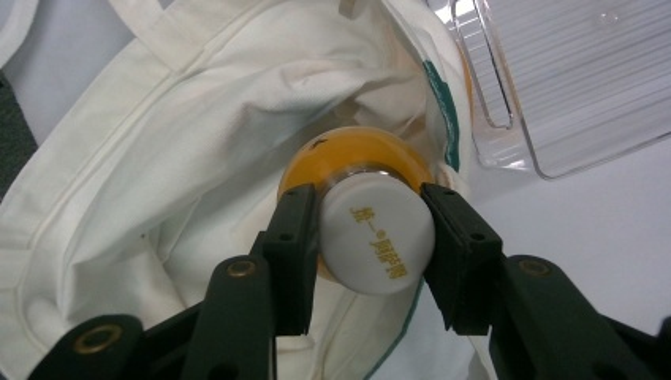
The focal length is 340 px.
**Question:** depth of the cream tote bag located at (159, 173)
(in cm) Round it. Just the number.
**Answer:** 17

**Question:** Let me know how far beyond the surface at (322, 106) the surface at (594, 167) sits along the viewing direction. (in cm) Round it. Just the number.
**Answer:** 10

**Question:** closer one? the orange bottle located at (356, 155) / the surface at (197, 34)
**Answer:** orange bottle located at (356, 155)

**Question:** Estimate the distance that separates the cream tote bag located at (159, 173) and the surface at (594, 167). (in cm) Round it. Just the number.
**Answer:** 31

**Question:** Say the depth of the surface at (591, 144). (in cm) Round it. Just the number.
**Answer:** 27

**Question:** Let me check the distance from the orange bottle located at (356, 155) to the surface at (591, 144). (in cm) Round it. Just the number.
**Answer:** 25

